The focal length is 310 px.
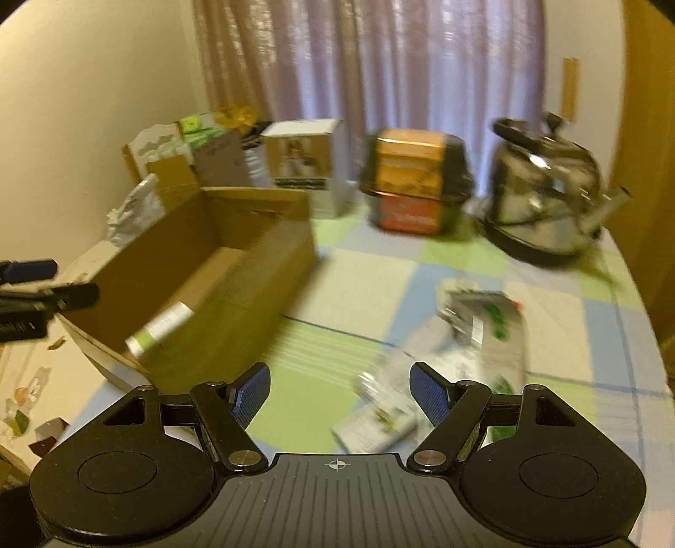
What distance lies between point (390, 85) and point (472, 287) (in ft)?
4.075

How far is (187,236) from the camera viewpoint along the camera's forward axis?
0.487 m

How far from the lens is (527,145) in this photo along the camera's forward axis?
1.140 ft

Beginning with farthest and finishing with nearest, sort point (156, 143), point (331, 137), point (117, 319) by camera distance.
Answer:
point (156, 143) > point (331, 137) > point (117, 319)

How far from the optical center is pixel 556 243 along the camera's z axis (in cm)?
41.9

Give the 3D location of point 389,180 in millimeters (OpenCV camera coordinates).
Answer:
(85, -181, 481)

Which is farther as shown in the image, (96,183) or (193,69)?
(193,69)

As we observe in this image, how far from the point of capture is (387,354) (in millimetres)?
350

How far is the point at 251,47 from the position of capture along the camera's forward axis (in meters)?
1.277

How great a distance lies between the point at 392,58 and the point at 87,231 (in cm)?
169.9

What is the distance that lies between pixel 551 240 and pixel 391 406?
0.380 meters

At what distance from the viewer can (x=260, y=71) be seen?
53.32 inches

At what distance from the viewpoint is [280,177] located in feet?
1.867

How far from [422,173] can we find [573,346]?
0.339 metres

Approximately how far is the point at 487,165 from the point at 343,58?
2.777 ft

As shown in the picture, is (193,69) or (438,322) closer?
(438,322)

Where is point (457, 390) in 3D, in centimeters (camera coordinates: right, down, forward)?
(3.9, 3.1, 9.3)

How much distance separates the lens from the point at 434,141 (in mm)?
437

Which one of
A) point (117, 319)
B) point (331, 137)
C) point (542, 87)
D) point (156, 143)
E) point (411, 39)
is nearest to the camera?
point (117, 319)

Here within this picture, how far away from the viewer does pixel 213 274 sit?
51.1 cm

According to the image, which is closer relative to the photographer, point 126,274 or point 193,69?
point 126,274

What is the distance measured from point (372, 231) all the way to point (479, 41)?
115.6cm

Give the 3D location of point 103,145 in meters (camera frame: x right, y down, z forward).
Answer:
(-1.189, -0.755, 1.158)
